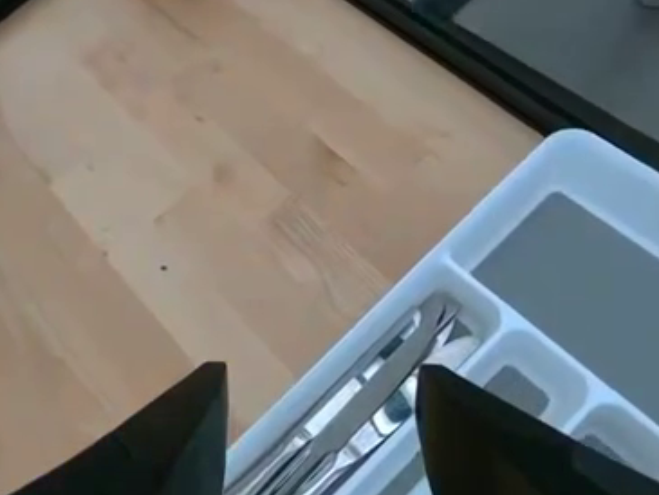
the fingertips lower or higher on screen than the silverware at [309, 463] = higher
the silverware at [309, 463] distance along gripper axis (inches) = 8.1
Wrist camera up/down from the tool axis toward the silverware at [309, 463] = down
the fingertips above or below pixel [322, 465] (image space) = above
